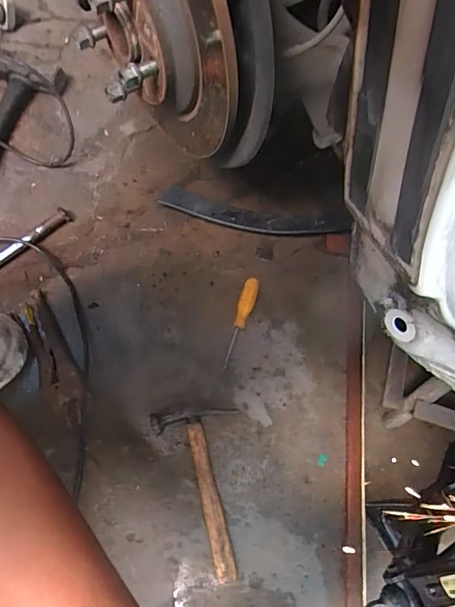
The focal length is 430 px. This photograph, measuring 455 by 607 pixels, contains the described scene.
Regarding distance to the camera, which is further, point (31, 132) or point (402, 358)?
point (31, 132)

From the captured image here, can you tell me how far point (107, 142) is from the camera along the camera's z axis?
0.812 metres

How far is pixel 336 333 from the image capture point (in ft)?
2.325

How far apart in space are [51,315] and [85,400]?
14.8 centimetres

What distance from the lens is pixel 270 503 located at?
60.3cm

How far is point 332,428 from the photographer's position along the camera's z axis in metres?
0.651

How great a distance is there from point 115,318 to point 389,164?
1.997 feet

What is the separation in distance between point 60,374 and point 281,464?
1.161 feet

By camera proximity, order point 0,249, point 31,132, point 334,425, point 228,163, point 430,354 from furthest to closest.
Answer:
point 31,132 > point 0,249 > point 334,425 > point 228,163 > point 430,354

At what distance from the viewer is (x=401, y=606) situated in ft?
1.335

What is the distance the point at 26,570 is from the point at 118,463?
41.0cm

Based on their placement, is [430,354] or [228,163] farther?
[228,163]

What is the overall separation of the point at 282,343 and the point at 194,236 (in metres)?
0.241

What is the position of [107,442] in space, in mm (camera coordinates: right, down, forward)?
(-175, 202, 629)

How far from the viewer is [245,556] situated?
22.67 inches

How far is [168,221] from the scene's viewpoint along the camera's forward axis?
2.561ft

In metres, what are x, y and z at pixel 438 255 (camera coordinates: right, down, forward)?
(0.075, -0.017, 0.152)

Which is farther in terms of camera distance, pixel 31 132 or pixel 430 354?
pixel 31 132

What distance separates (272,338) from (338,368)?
0.382 feet

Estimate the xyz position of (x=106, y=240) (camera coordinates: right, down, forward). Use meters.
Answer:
(-0.209, -0.109, 0.765)

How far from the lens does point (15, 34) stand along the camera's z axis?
86.2 centimetres

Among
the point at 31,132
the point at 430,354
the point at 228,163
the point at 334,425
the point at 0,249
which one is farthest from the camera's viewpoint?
the point at 31,132

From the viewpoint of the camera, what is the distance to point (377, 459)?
0.629 metres
